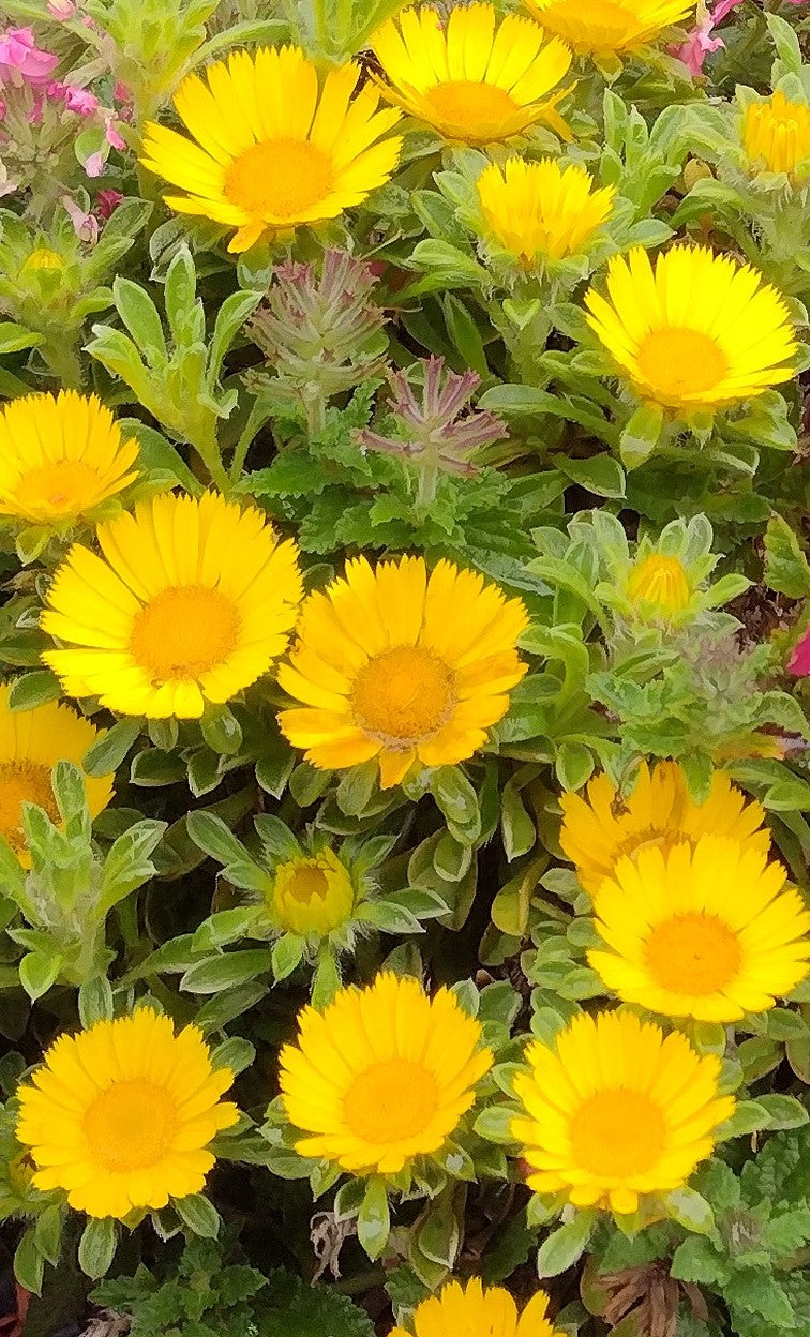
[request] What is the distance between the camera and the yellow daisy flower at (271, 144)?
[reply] about 13.1 inches
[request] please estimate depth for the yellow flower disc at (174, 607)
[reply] about 12.2 inches
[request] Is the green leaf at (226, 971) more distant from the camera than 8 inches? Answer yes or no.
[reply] yes
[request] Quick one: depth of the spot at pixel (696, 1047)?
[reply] about 10.9 inches
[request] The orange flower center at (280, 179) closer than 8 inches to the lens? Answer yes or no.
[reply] no
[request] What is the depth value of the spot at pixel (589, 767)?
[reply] about 11.8 inches
